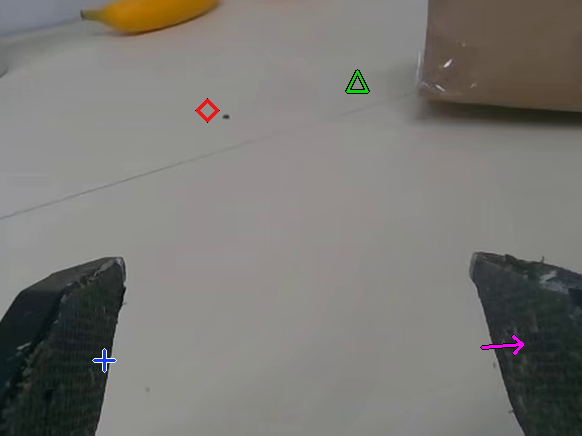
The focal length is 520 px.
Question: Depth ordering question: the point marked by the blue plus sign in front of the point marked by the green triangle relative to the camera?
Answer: Yep.

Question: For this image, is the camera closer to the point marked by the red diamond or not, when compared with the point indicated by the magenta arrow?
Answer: Nope.

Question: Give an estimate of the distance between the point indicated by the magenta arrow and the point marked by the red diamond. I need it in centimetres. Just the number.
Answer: 30.4

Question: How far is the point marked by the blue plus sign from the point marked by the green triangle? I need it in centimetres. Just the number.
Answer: 32.8

